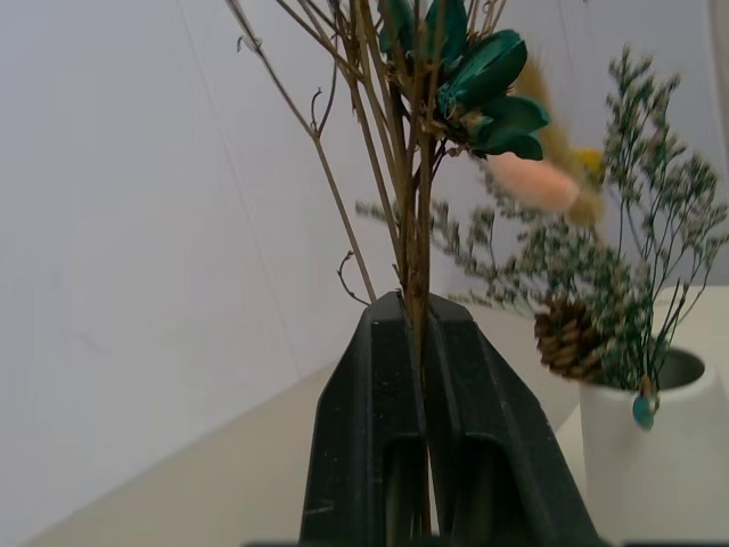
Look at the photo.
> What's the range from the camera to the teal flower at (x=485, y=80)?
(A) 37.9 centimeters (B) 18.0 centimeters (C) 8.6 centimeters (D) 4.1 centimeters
C
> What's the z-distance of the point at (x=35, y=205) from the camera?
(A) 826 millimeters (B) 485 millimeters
B
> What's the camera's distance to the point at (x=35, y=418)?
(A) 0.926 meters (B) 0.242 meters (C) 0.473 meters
C
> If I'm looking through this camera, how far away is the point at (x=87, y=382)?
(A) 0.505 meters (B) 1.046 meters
A
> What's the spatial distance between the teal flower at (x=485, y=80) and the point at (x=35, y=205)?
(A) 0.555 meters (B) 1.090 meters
A
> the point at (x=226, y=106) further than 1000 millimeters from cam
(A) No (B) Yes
A
